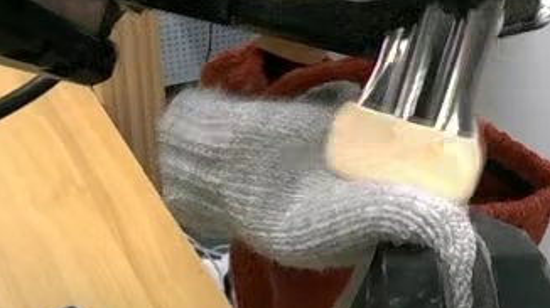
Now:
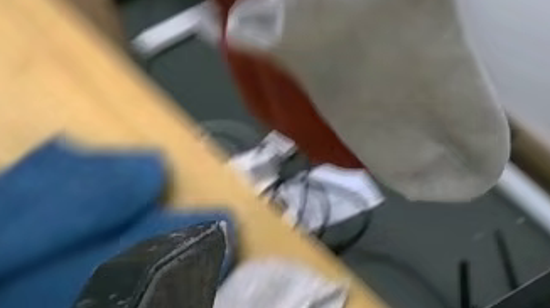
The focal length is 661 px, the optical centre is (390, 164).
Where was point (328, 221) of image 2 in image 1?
out of view
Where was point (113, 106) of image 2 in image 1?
[149, 272]
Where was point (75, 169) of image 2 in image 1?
out of view
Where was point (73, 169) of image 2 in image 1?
out of view
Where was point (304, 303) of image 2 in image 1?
out of view
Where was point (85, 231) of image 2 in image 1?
out of view
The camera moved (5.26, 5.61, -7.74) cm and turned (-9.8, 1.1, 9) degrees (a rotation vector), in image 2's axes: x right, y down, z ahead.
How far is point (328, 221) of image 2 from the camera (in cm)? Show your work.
Match in image 1: out of view, so can't triangulate
Estimated depth ≈ 109.6 cm
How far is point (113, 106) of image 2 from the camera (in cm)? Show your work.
Match in image 1: (149, 272)
Lens distortion: small
Corrected for the turn = (149, 272) rotated by (9.8, -1.1, -9) degrees = (150, 196)
Disparity in y = 196 - 106 = 90 px
Pixels from centre = 196 - 164 = 32 px
Depth = (focal length · move down - pixels from centre · move ahead) / disparity = (661 · 5.61 - 32 · (-7.74)) / 90 = (3708.21 - (-247.68)) / 90 = 3955.89 / 90 = 44.0 cm
